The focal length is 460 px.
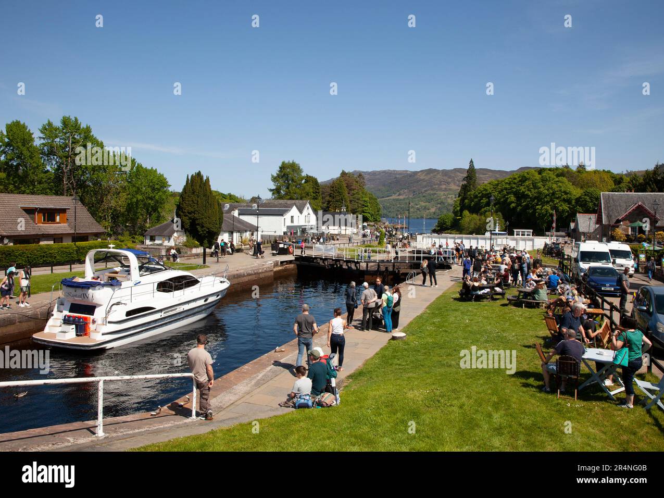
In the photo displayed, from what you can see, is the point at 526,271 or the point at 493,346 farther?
the point at 526,271

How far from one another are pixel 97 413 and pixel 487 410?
10816 millimetres

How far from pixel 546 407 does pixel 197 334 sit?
58.0 feet

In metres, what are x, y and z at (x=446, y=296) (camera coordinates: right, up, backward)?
(5.98, -2.49, -23.89)

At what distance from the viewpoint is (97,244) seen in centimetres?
4004

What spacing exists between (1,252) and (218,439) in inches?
1258

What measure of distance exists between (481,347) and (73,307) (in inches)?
645

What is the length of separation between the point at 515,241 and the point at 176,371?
149 ft

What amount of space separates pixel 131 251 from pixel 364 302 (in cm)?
1262

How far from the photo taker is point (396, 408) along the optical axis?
8.88 metres

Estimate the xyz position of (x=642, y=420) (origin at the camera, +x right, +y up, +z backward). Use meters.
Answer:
(5.42, -2.99, -7.96)

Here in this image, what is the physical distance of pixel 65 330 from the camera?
18540 millimetres

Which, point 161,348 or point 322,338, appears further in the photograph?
point 161,348

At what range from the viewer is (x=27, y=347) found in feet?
65.2

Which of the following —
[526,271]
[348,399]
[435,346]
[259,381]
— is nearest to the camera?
[348,399]

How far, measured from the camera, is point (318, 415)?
8798mm

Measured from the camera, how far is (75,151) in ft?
194

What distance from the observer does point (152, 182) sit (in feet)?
227

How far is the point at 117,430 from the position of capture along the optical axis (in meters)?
8.71

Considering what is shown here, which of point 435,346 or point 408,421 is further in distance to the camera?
point 435,346

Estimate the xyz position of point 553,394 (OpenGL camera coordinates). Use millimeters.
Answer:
(4509, -2966, -9312)

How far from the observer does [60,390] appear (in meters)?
14.6

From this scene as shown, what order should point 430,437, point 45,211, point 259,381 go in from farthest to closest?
point 45,211
point 259,381
point 430,437
